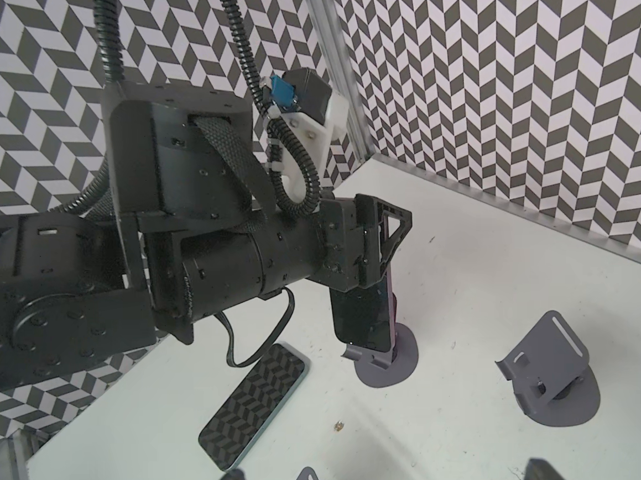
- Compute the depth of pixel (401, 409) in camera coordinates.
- That's 40.1 centimeters.
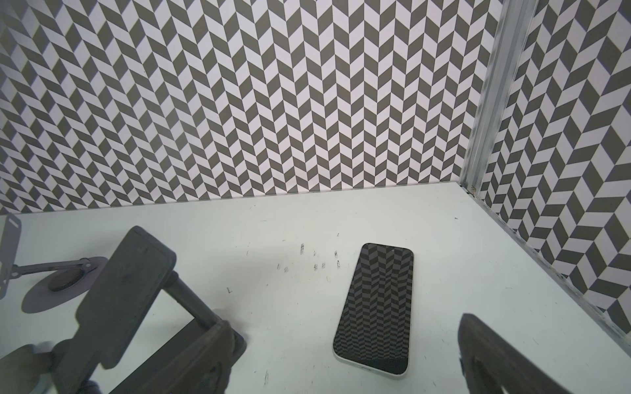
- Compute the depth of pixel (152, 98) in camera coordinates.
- That's 39.3 centimeters.
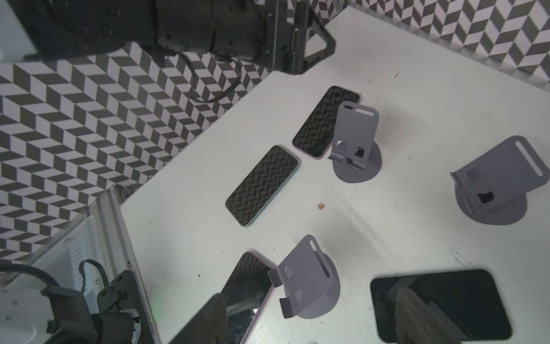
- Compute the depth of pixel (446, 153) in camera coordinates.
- That's 34.3 centimeters.
